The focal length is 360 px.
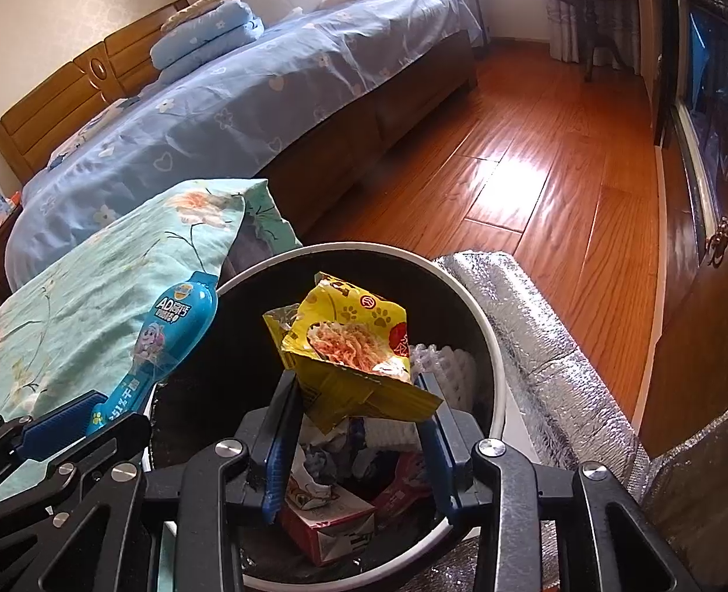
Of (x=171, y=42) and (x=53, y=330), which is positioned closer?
(x=53, y=330)

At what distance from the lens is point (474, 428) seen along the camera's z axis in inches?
3.52

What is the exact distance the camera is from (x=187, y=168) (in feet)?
1.918

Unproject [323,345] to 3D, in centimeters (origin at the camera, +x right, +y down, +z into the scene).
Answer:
(-1.1, 1.4, 10.2)

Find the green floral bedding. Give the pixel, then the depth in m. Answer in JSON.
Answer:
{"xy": [102, 290], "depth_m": 0.257}

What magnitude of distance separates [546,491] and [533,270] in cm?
74.1

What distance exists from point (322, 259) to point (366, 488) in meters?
0.161

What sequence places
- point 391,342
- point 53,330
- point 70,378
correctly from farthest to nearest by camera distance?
point 53,330
point 70,378
point 391,342

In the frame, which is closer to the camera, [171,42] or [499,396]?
[499,396]

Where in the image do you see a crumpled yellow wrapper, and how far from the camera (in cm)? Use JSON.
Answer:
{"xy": [347, 349], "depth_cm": 10.3}

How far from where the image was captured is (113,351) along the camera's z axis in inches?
7.87

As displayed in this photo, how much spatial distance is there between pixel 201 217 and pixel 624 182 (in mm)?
1077

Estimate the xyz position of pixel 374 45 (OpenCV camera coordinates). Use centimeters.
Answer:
(3.5, -70.8, 84.1)

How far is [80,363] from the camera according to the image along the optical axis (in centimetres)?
20.0

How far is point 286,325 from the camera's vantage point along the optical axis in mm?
124

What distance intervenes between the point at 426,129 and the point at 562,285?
2.775 ft

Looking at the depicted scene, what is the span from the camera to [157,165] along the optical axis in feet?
1.777

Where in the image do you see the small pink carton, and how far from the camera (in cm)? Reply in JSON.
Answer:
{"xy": [329, 524], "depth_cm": 18.1}

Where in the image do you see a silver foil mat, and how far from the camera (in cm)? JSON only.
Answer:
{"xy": [539, 354], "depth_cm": 38.6}

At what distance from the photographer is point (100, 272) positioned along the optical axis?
283 millimetres

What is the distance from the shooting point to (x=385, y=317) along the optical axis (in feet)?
0.392
